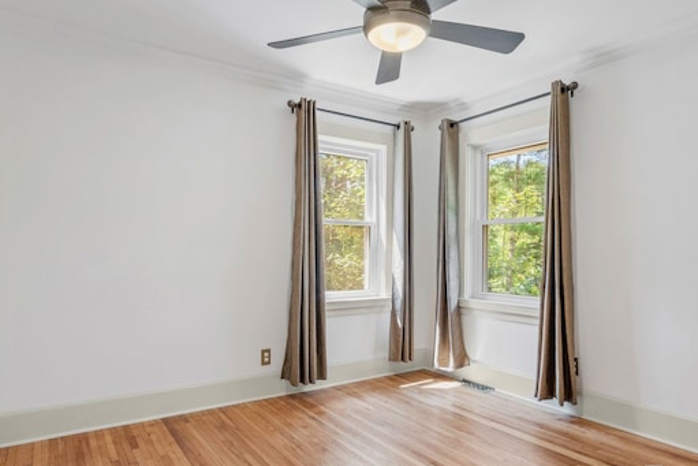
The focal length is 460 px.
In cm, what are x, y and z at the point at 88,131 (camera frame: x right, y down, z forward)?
(-164, -63, 290)

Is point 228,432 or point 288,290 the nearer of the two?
point 228,432

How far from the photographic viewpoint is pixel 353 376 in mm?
3931

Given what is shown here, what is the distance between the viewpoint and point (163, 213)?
3140 mm

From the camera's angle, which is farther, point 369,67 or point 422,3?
point 369,67

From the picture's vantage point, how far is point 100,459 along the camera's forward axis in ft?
7.89

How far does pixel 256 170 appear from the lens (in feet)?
11.6

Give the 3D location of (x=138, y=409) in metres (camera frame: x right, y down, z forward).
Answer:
(-1.39, 1.17, 2.98)

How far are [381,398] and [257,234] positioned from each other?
5.21 ft

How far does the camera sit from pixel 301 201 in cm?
356

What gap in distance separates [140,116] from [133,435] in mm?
2038

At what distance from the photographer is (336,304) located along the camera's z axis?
12.7 ft

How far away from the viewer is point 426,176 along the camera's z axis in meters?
4.42

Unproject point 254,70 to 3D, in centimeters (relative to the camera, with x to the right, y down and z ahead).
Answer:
(-70, -121, 347)

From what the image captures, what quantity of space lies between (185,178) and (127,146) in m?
0.41

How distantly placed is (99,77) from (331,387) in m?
2.80

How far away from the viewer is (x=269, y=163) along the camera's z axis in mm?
3600

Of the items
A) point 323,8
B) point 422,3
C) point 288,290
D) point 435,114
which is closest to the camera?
point 422,3

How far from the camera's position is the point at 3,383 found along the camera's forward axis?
2.59 meters

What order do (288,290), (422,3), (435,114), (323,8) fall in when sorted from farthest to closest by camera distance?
(435,114) > (288,290) > (323,8) > (422,3)

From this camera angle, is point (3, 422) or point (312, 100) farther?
point (312, 100)

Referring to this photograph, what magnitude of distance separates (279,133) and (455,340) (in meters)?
2.29

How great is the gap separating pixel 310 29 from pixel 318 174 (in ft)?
3.72
